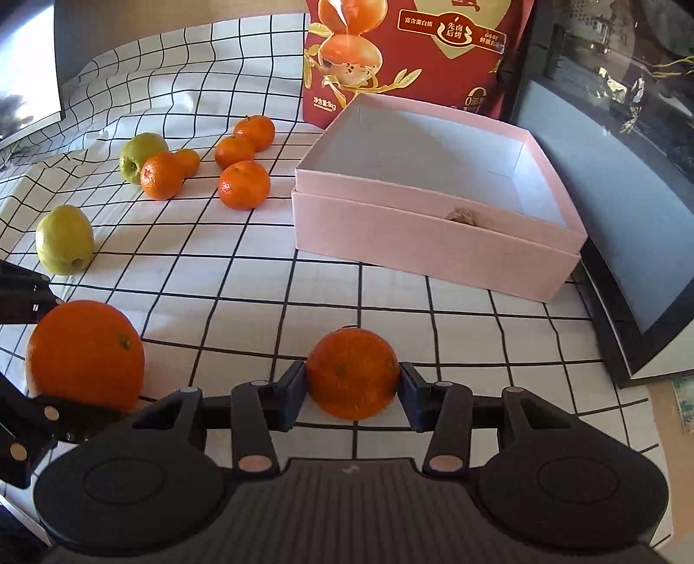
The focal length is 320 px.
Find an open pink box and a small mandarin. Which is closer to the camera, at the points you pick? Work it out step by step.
Open pink box: at (434, 247), depth ≈ 20.4 cm
Small mandarin: at (352, 369), depth ≈ 12.5 cm
Depths: 12.5 < 20.4
Closer: small mandarin
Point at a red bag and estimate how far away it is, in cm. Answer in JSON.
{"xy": [391, 57], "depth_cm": 28.1}
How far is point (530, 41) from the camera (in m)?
0.261
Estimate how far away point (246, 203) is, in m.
0.253
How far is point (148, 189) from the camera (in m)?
0.254
